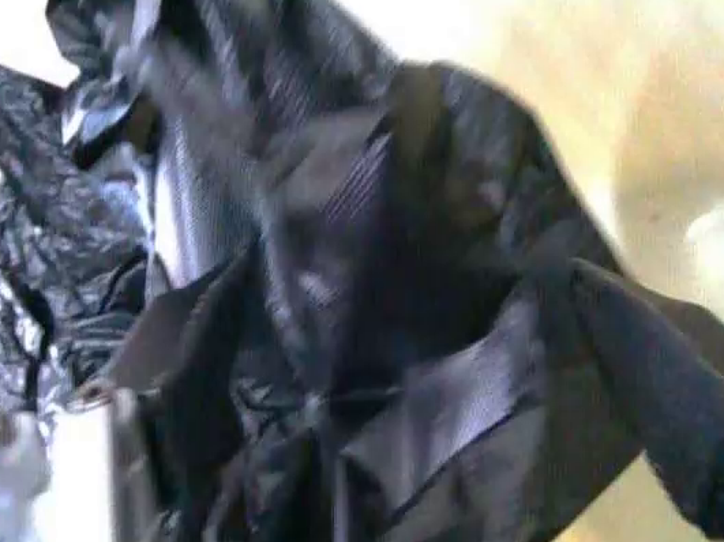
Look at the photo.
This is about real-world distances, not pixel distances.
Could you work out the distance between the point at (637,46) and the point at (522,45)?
8.8cm

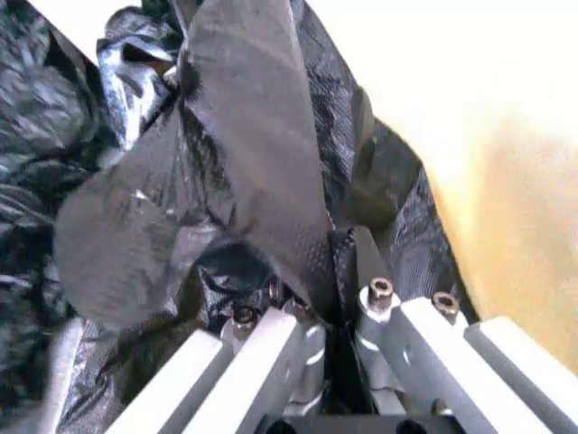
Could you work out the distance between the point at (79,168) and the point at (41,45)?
19.2cm

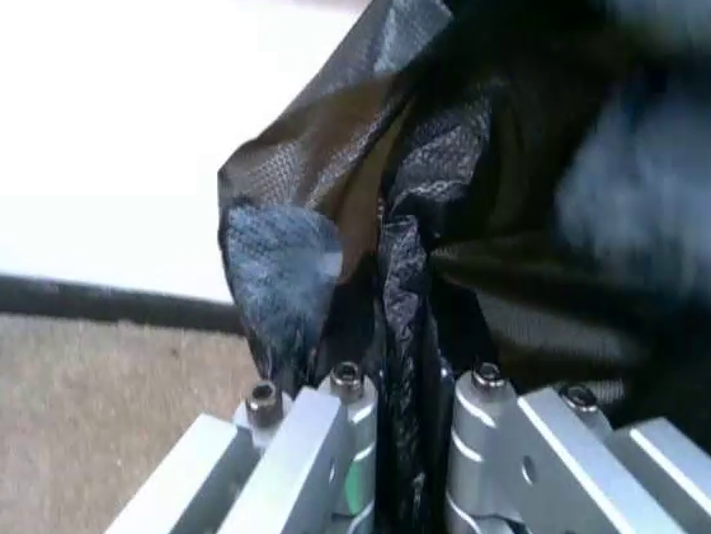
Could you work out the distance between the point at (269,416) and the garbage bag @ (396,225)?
5.2cm

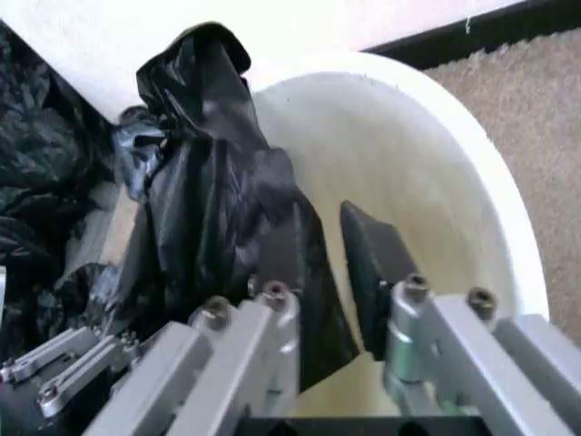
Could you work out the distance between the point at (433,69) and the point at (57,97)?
77.5cm

